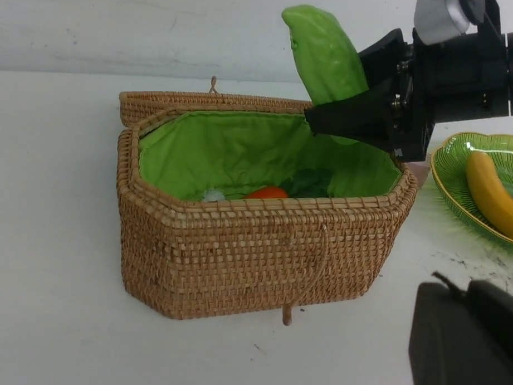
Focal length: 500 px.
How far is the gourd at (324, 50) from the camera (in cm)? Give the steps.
Physical span ≈ 4.5 cm
Edge pixels: (295, 60), (351, 42)
Apparent span = √((351 - 295)² + (60 - 42)²) = 59 px
Depth = focal length × physical span / apparent span = 500 × 4.5 / 59 = 38.1 cm
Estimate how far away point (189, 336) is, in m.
0.44
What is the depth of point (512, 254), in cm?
59.2
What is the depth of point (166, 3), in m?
0.72
